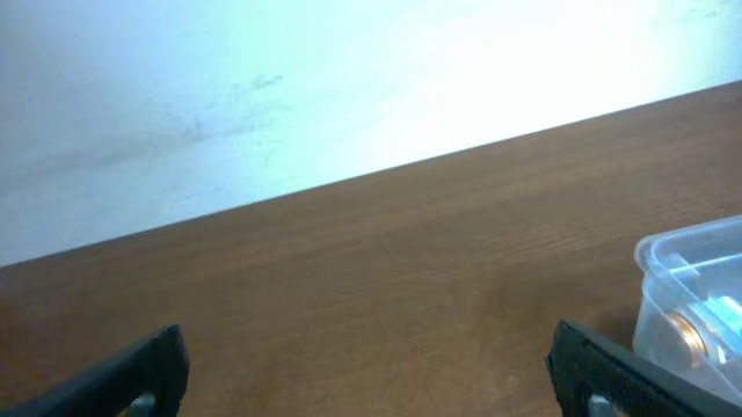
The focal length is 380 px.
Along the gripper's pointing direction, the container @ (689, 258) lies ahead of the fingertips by 13.8 centimetres.
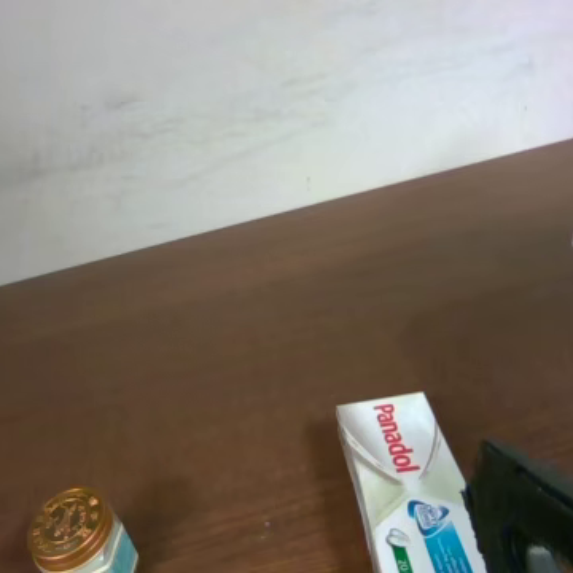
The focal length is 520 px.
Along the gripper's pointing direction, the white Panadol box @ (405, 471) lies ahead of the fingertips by 11.5 centimetres.
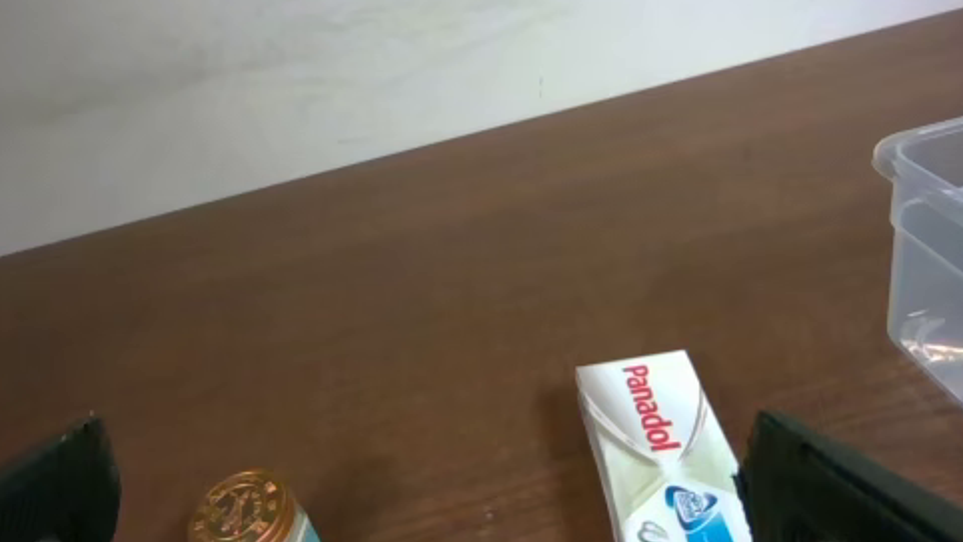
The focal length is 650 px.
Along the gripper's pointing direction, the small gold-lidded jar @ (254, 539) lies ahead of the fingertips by 8.6 centimetres.
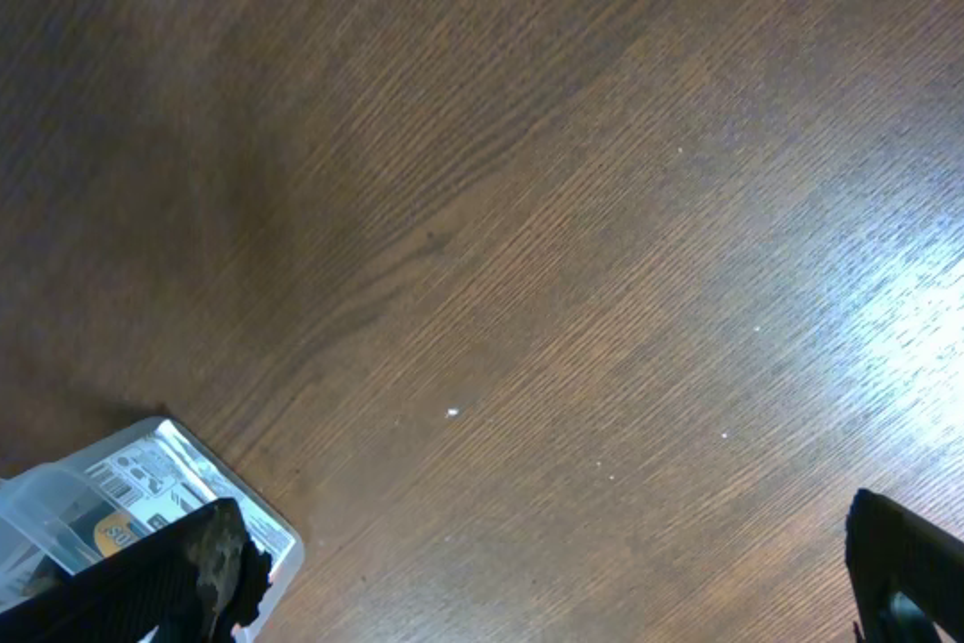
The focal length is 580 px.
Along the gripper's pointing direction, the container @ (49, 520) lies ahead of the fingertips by 9.1 centimetres.
